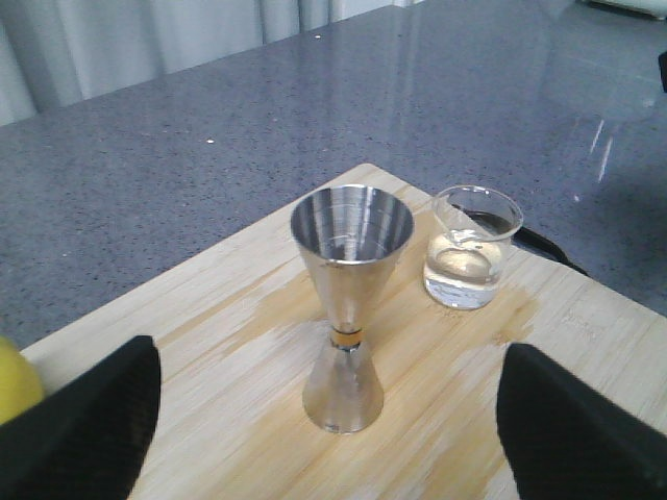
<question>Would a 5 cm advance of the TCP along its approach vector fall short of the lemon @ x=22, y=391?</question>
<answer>Yes.</answer>
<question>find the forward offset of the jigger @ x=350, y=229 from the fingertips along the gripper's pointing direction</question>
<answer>10.9 cm.</answer>
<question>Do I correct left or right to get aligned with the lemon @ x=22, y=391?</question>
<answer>Left.</answer>
